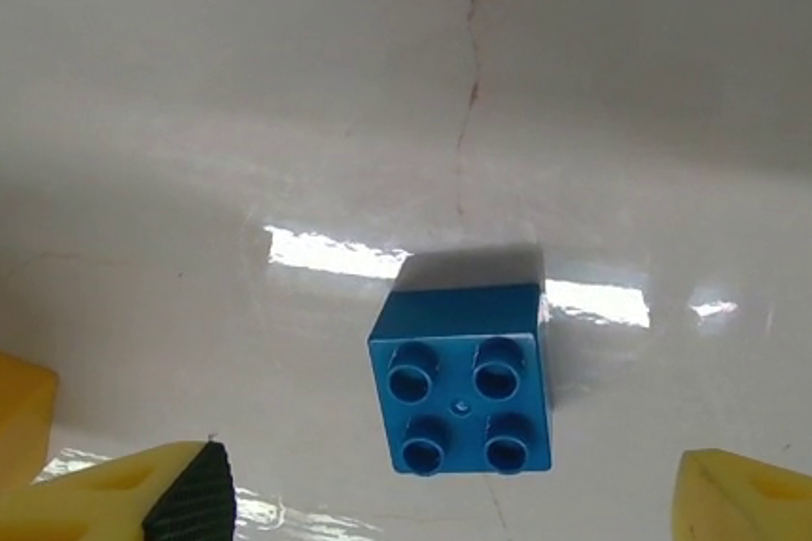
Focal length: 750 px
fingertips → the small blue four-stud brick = 45 millimetres
